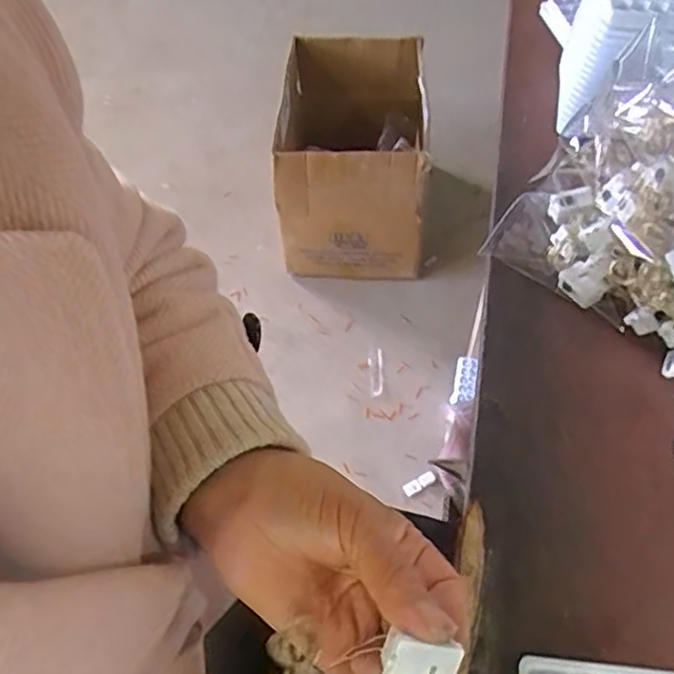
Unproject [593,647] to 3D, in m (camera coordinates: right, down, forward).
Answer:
(0.120, 0.146, 0.312)

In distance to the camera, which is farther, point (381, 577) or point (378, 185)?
point (378, 185)

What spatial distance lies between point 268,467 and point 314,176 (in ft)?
3.133

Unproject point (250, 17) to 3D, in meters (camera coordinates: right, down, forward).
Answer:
(-0.248, -0.914, 1.907)

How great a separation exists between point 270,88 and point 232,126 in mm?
139

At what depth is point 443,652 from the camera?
24.0 centimetres

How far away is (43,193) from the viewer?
257 millimetres

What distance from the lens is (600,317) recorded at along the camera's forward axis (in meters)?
0.419

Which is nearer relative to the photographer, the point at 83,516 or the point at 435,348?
the point at 83,516

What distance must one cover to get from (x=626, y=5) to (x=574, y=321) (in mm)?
216

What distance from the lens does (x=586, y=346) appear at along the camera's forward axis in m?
0.406

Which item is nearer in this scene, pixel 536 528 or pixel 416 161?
pixel 536 528

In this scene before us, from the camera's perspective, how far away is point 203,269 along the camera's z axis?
40.9 centimetres

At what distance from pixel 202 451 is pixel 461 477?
164 millimetres

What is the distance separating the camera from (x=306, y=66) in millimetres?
1413

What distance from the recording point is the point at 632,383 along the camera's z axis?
392 millimetres

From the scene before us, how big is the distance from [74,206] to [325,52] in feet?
4.116

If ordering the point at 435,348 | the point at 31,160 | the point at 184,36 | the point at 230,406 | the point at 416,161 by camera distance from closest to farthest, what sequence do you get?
1. the point at 31,160
2. the point at 230,406
3. the point at 416,161
4. the point at 435,348
5. the point at 184,36

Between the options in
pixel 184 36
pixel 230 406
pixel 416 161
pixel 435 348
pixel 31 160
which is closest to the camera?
pixel 31 160

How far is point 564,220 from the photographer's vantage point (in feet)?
1.472

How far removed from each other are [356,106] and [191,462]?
4.026ft

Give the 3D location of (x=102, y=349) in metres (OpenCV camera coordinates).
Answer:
(-0.095, 0.005, 0.271)

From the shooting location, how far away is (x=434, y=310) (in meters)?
1.316
